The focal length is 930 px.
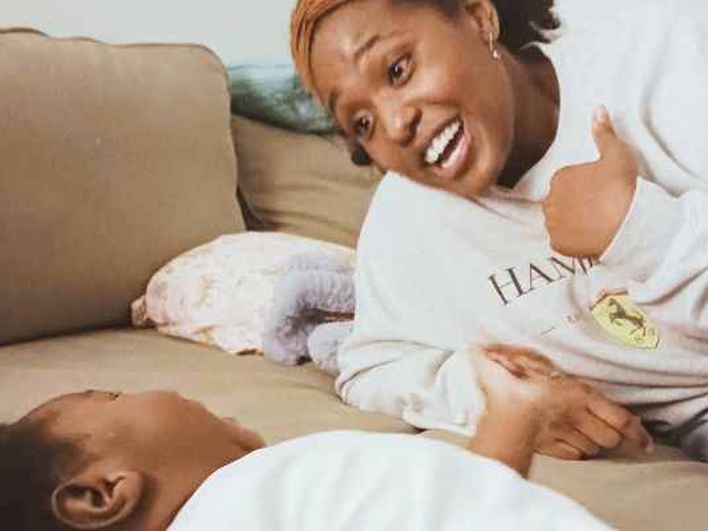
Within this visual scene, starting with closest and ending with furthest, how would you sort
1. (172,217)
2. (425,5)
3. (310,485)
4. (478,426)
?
(310,485) < (478,426) < (425,5) < (172,217)

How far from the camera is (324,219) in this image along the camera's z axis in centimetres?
149

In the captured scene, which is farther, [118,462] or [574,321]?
[574,321]

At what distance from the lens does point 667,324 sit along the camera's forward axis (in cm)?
78

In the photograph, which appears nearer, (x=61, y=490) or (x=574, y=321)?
(x=61, y=490)

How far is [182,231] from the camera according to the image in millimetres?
1271

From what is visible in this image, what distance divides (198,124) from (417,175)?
0.55 metres

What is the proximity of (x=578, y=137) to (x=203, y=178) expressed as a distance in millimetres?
629

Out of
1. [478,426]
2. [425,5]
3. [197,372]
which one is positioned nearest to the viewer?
[478,426]

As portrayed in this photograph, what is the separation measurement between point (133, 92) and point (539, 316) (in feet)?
2.25

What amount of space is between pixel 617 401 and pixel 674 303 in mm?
157

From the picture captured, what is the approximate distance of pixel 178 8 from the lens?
1623mm

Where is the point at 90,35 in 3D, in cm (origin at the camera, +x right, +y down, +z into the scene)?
(-42, -37, 151)

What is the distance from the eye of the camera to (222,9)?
1693 millimetres

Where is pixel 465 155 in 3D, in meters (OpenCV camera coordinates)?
(0.10, -0.10, 0.84)

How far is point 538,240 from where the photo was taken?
886 mm

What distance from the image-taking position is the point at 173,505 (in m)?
0.65

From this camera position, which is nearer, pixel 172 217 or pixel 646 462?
pixel 646 462

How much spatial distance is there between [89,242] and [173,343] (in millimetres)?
161

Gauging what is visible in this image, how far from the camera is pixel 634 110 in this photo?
32.2 inches

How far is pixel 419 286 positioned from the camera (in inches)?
37.3

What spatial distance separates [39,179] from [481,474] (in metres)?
0.75

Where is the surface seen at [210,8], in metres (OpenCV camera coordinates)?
(-0.26, -0.46, 1.67)
